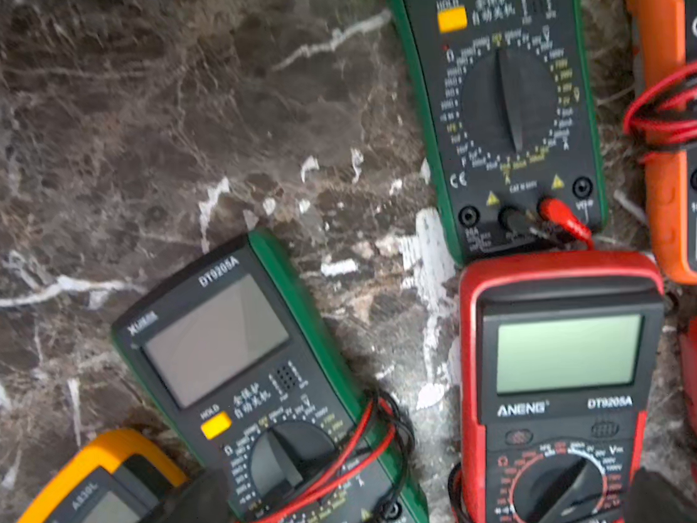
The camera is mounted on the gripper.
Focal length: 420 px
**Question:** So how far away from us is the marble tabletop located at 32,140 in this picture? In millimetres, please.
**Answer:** That's 241 millimetres.

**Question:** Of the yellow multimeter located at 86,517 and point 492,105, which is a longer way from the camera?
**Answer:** The farther one is the yellow multimeter located at 86,517.

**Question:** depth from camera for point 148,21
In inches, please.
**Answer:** Its depth is about 8.8 inches.

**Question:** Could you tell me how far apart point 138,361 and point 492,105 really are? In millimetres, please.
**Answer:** That's roughly 199 millimetres.

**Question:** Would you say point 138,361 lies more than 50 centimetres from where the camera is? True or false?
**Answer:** False.

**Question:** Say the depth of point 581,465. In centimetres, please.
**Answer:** About 18.3 centimetres from the camera.

